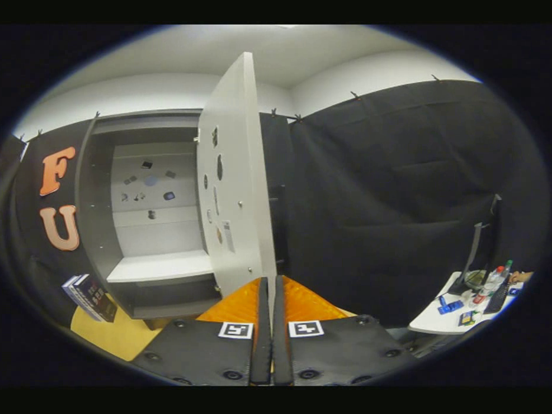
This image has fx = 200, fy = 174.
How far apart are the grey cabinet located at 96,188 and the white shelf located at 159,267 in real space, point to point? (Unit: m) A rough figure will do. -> 0.35
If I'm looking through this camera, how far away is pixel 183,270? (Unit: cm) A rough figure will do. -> 55
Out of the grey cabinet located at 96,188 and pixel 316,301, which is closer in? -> pixel 316,301
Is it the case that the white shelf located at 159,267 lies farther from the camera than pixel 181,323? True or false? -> True.
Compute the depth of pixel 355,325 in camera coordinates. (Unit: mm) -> 72
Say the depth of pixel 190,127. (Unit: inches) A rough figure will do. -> 24
